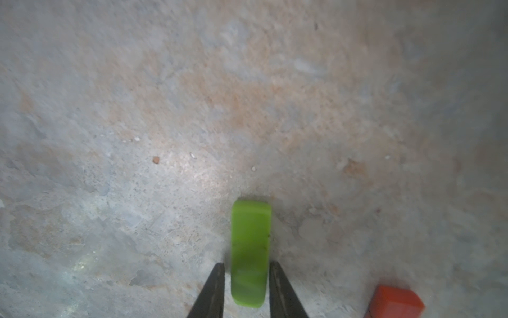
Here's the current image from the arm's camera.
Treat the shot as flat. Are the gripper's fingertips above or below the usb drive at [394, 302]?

Above.

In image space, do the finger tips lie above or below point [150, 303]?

Above.

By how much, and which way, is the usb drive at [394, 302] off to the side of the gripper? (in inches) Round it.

Right: 3 inches.

